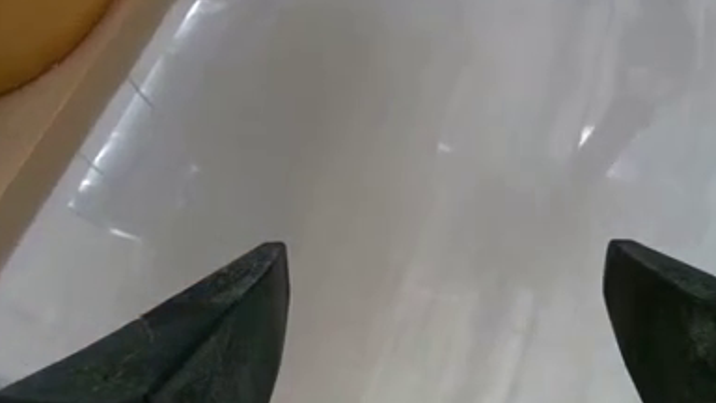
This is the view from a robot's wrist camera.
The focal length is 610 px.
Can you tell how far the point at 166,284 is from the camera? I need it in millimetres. 356 millimetres.
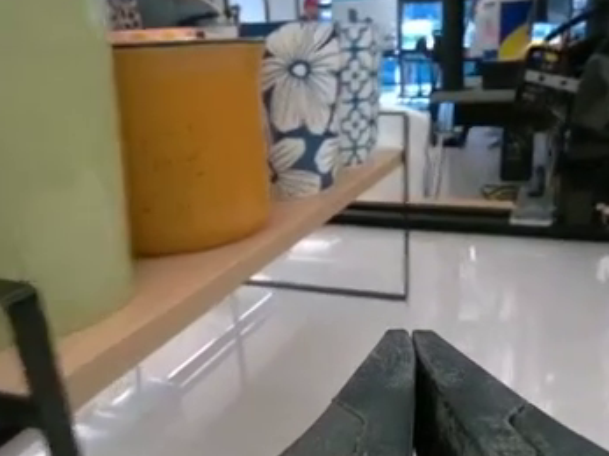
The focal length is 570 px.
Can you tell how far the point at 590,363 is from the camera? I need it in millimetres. 422 millimetres.
